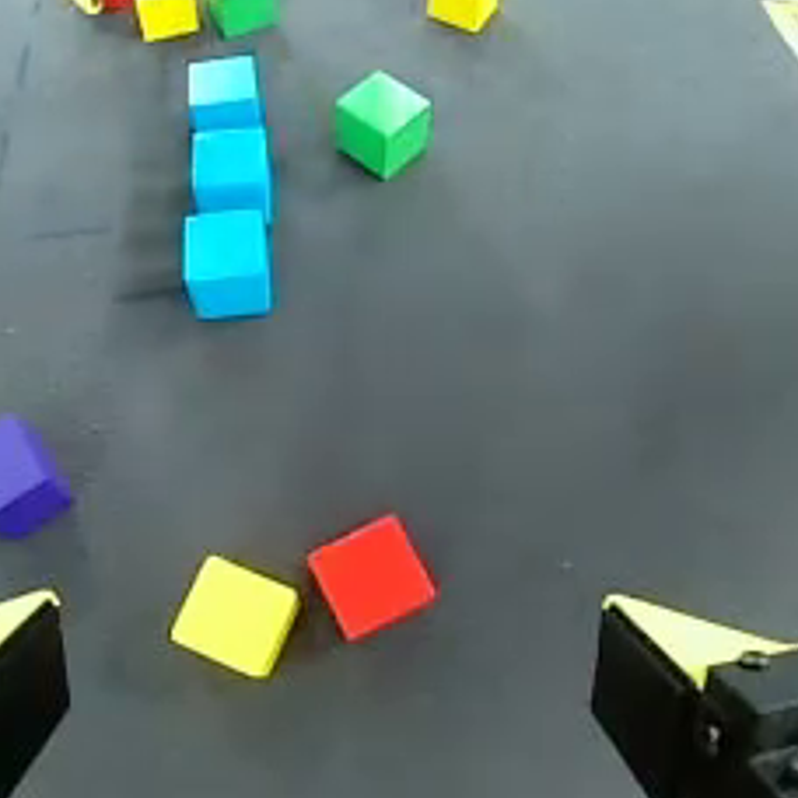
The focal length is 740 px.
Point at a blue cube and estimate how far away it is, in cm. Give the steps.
Pixel: (229, 243)
Endpoints: (222, 211), (230, 316)
Apparent size = sqrt((230 - 222)**2 + (316 - 211)**2) = 105 px
Physical size ~ 4.1 cm
Depth = focal length * physical size / apparent size = 740 * 4.1 / 105 = 28.9 cm
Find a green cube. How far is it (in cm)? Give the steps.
Pixel: (383, 120)
Endpoints: (350, 157), (414, 93)
Apparent size = sqrt((414 - 350)**2 + (157 - 93)**2) = 91 px
Physical size ~ 4.0 cm
Depth = focal length * physical size / apparent size = 740 * 4.0 / 91 = 32.5 cm
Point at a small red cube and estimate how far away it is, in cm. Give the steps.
Pixel: (376, 582)
Endpoints: (325, 600), (416, 554)
Apparent size = sqrt((416 - 325)**2 + (600 - 554)**2) = 102 px
Physical size ~ 3.1 cm
Depth = focal length * physical size / apparent size = 740 * 3.1 / 102 = 22.5 cm
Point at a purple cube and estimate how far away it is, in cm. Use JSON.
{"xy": [1, 463], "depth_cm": 23.6}
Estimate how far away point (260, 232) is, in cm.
27.8
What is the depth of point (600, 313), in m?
0.290
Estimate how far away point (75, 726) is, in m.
0.222
